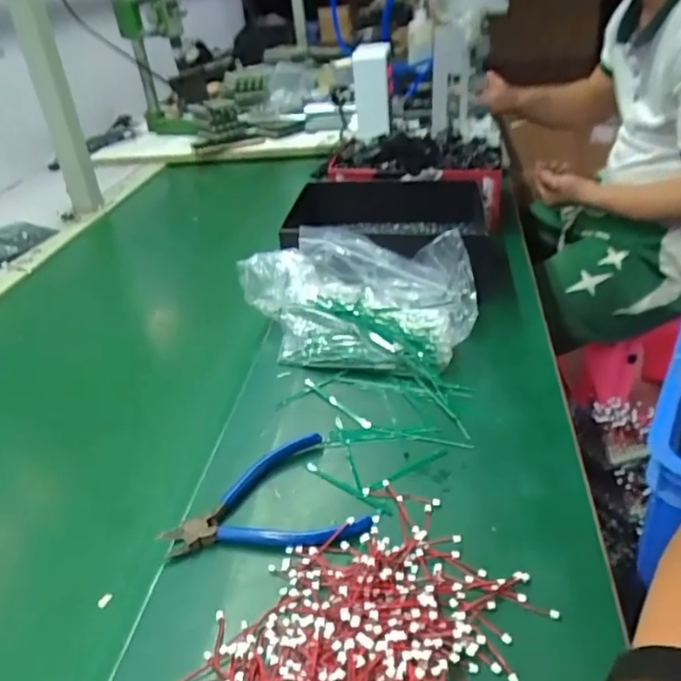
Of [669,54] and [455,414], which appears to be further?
[669,54]

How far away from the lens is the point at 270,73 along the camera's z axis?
1406mm

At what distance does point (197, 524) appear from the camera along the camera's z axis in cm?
42.8

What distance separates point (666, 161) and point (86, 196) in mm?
1060

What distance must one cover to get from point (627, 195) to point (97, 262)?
95.5cm

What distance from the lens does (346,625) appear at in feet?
1.17

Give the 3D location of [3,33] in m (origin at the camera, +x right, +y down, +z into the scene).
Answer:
(-0.686, -0.626, 1.236)

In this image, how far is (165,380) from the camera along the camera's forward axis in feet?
3.54

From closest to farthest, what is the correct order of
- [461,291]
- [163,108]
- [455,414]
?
1. [455,414]
2. [461,291]
3. [163,108]

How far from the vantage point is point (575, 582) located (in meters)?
0.39

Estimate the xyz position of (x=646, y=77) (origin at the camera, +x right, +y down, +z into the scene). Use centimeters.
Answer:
(57.9, -49.7, 114.7)

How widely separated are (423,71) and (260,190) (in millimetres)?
452

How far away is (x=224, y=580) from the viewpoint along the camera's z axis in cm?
40.7

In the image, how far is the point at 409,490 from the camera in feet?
1.51

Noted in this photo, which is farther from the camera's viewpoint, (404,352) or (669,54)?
(669,54)

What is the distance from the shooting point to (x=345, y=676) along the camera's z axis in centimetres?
33.2

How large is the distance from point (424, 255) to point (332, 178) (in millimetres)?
289

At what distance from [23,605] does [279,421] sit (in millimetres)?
547

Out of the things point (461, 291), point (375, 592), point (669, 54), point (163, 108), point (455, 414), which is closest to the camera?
point (375, 592)

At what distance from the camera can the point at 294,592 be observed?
38.9 cm

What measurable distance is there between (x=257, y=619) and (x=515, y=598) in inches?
6.34

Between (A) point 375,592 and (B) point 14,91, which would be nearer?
(A) point 375,592

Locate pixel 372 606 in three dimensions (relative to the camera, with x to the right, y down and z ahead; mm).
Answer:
(19, 160, 365)
